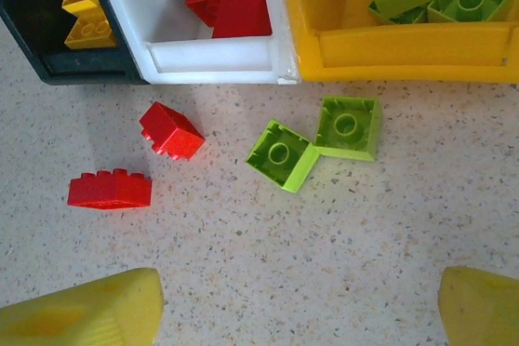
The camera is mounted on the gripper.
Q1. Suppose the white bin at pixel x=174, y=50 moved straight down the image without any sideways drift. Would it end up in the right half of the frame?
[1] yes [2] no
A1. [2] no

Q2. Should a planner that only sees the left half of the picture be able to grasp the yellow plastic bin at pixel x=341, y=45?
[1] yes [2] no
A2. [2] no

